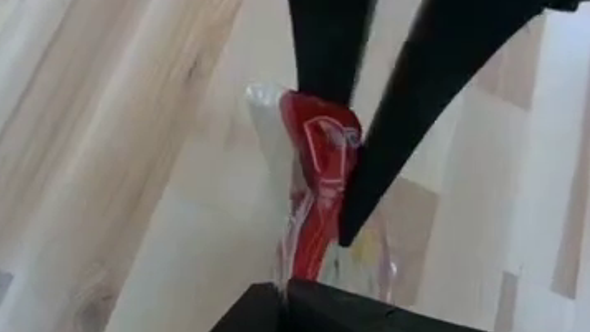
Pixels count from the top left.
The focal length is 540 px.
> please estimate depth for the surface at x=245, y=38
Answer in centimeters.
29.2
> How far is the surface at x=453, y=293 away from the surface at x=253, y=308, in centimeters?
22.1
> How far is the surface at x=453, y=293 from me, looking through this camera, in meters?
0.283
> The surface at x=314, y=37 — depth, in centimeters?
12.7
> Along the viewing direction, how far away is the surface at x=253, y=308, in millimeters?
85
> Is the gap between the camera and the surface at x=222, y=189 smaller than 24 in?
yes
